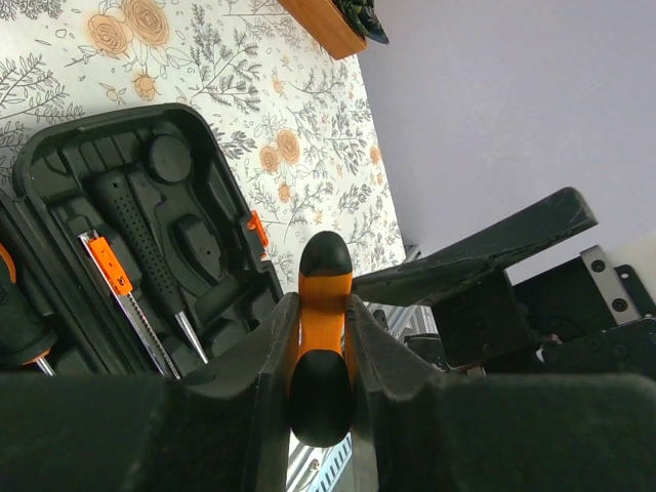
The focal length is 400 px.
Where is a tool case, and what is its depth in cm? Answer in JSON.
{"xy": [141, 171], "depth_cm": 27.3}
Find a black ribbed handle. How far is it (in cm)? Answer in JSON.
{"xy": [113, 194], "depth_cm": 25.2}
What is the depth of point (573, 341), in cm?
18.5
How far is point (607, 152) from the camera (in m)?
0.57
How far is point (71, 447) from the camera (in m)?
0.03
